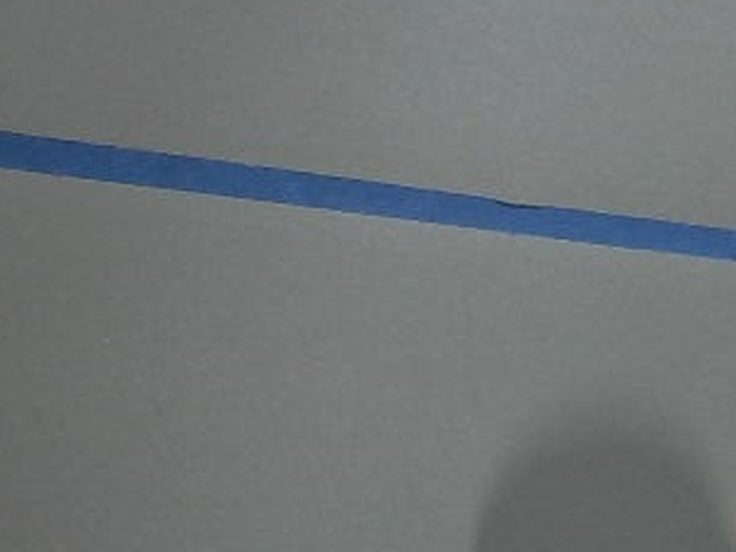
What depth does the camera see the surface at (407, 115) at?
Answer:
13.2 inches.
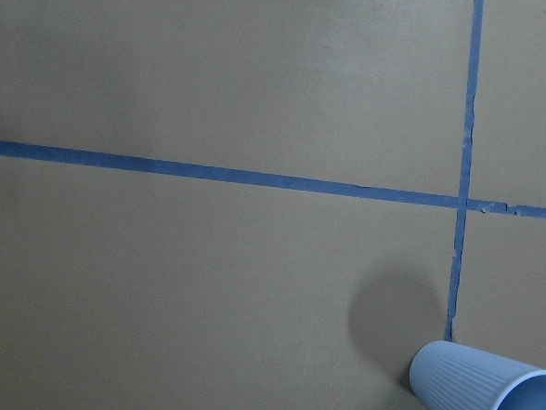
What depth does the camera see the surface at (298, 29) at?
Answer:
13.4 inches.
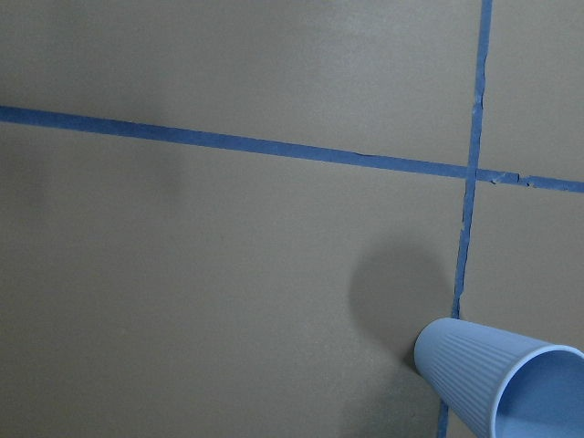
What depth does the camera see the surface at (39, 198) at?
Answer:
10.6 inches.
